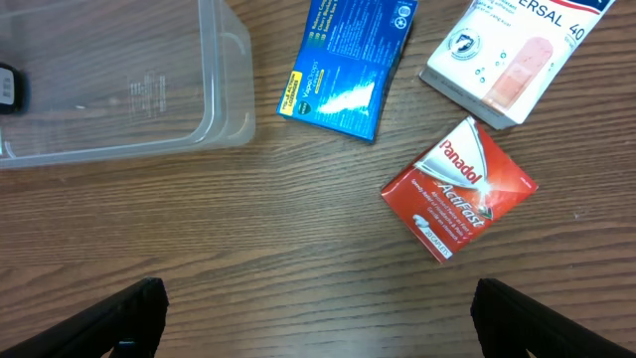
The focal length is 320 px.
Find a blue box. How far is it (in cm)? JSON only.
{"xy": [356, 31], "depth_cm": 24.6}
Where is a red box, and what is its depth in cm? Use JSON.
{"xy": [462, 184], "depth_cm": 23.4}
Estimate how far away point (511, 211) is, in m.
0.255
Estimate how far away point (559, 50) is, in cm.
21.2
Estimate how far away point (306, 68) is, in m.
0.252
